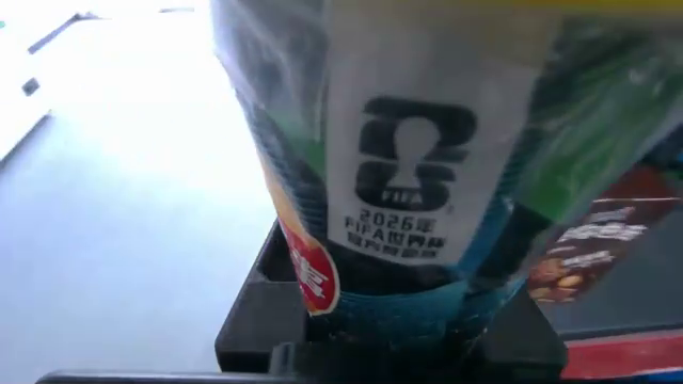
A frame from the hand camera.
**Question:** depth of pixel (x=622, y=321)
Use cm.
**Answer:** ~32.4 cm.

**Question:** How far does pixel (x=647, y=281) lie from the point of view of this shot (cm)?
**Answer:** ~36.0 cm.

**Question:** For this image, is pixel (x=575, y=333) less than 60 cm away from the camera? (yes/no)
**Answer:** Yes.

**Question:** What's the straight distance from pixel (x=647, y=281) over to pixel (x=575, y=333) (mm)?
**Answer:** ~119 mm.

